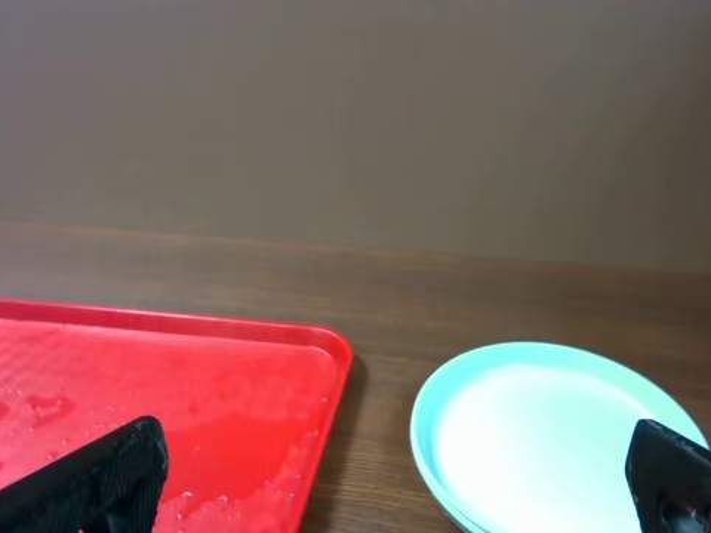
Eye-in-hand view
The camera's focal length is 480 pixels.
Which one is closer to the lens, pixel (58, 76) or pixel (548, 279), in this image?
pixel (548, 279)
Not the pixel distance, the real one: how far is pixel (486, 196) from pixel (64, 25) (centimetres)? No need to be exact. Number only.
56
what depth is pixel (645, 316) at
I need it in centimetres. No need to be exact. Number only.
47
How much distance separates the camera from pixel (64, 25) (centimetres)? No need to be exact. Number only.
61
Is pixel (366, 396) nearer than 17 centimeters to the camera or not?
Nope.
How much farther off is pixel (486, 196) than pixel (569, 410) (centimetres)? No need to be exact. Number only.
24
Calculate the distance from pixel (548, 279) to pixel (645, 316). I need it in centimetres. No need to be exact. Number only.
11
